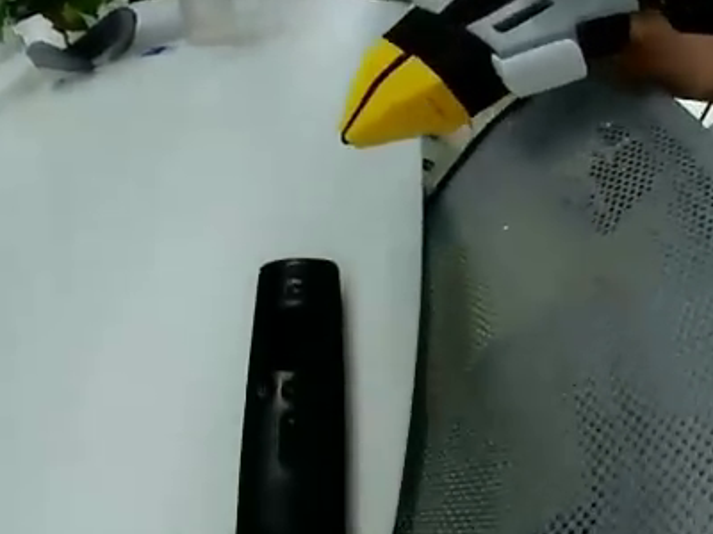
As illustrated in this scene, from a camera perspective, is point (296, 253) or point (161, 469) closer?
point (161, 469)

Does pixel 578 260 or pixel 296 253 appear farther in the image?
pixel 296 253

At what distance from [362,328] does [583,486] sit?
0.117 meters

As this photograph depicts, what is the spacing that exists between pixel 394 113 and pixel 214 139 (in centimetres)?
19.2

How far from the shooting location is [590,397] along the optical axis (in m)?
0.115

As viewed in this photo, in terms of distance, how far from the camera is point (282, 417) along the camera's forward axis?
0.385ft

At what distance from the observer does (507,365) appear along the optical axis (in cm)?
15.5

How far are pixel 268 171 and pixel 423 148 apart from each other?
0.132 metres

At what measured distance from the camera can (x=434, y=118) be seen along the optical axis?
0.129m

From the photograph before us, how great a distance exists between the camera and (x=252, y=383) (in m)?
0.129

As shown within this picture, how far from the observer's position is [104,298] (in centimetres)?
16.1

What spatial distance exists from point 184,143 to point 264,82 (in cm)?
14.4

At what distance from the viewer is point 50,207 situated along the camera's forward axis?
20.2 centimetres

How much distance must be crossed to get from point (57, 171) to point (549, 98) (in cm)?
34.5

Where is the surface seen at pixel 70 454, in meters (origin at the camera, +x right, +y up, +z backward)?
(-0.117, -0.072, -0.108)

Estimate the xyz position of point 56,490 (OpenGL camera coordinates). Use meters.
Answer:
(-0.120, -0.084, -0.096)

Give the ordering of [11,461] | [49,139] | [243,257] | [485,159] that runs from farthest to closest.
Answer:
[49,139], [485,159], [243,257], [11,461]

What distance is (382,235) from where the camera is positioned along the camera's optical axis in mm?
217

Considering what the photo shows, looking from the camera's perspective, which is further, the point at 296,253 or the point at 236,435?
the point at 296,253

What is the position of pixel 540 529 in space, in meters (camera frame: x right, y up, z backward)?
(0.073, -0.088, -0.101)

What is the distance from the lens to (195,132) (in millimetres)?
275

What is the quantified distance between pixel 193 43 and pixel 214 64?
14.2 centimetres

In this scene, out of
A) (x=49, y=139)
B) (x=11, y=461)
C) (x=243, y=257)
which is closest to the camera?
(x=11, y=461)
